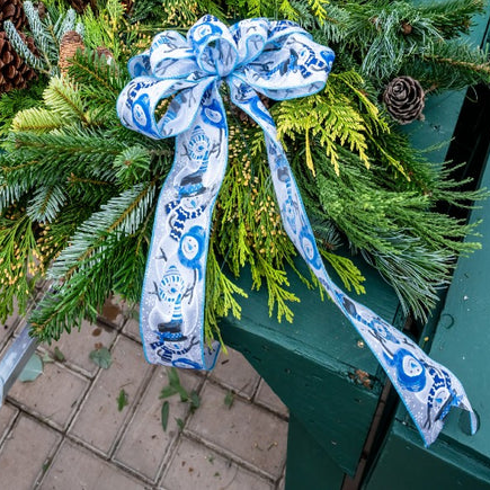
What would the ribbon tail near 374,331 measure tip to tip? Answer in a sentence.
A ruler laid along the ribbon tail near 374,331 would read about 389 millimeters.

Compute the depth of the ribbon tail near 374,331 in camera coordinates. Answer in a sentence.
Seen from the camera, the ribbon tail near 374,331 lies at a depth of 857 millimeters.

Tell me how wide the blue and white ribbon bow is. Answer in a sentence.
The estimated width of the blue and white ribbon bow is 240 millimeters.

